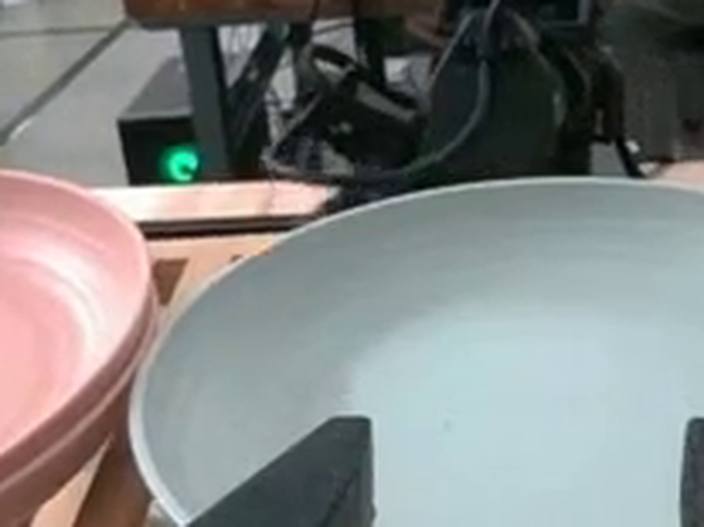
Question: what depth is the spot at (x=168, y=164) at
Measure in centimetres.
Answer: 214.6

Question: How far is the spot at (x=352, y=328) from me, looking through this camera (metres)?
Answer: 0.295

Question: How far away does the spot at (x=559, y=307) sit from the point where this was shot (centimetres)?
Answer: 30.2

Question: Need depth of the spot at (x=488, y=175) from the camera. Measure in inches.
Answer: 20.0

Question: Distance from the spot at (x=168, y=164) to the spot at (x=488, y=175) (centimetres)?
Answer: 169.4

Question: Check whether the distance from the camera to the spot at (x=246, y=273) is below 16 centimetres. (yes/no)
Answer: no

